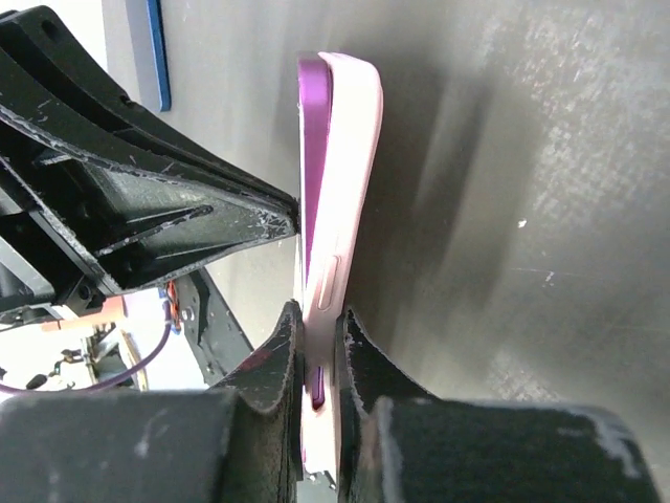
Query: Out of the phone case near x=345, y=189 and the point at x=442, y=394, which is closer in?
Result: The phone case near x=345, y=189, I think.
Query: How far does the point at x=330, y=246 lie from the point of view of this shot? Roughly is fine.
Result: The depth is 11 cm.
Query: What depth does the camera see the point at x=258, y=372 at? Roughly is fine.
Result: 8 cm from the camera.
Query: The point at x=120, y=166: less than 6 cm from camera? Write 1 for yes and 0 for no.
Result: 0
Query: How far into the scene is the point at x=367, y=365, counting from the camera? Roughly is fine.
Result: Approximately 9 cm.
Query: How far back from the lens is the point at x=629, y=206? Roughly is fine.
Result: Roughly 9 cm.
